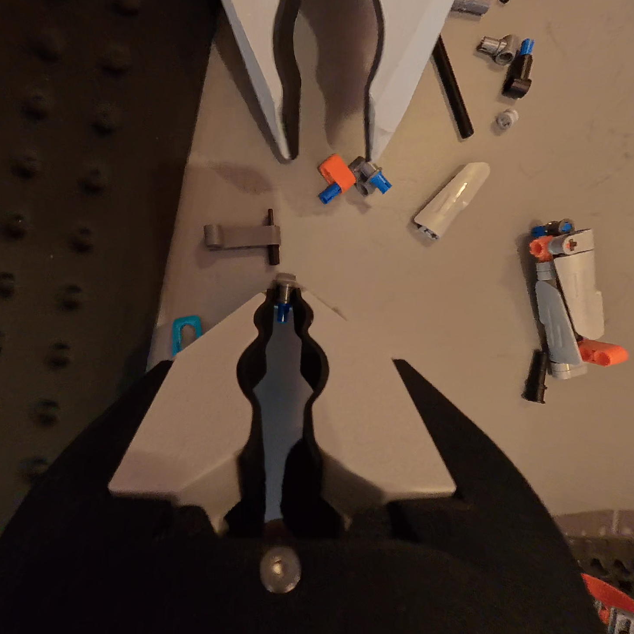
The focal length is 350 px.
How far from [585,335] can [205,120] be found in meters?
0.188

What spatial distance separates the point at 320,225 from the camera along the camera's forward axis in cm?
16.0

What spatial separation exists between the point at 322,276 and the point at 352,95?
81mm

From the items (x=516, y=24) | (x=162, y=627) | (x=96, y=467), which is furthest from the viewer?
(x=516, y=24)

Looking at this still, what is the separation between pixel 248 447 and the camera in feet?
0.229

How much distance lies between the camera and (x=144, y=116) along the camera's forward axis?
0.127 m

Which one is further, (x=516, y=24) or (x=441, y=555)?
(x=516, y=24)

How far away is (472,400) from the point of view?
17.3 centimetres

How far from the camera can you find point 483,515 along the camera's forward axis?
2.45 inches

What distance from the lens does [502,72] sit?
0.174 metres

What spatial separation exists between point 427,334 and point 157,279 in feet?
0.402

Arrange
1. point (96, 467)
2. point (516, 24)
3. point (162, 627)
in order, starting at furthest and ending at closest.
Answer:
point (516, 24), point (96, 467), point (162, 627)

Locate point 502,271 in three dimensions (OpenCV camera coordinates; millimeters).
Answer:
(86, -21, 175)

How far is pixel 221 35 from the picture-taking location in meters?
0.150

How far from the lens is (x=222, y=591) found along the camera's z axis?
4.5 cm

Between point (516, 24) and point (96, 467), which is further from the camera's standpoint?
point (516, 24)

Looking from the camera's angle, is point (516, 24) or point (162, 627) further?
point (516, 24)

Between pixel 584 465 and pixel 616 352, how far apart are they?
0.064 meters

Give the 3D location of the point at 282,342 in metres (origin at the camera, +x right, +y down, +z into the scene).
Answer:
(-0.016, 0.012, 0.157)

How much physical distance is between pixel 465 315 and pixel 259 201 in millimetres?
108

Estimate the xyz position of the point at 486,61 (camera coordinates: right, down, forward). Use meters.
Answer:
(0.076, -0.117, 0.172)

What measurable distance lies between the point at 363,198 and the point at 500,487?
0.421 ft

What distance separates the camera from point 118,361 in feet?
0.421
